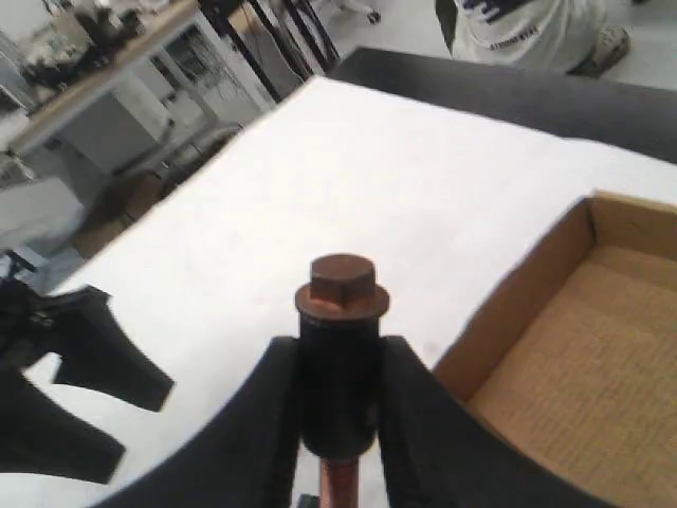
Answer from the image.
depth order the surface at x=455, y=254 vs the surface at x=659, y=207 - farther	The surface at x=455, y=254
depth order the surface at x=208, y=140 vs the surface at x=133, y=298 - farther	The surface at x=208, y=140
depth order the surface at x=132, y=93 vs the surface at x=436, y=431 - farther	The surface at x=132, y=93
distance from the surface at x=436, y=431 to the surface at x=392, y=92	21.8 inches
the surface at x=392, y=92 z distance from camera	23.5 inches
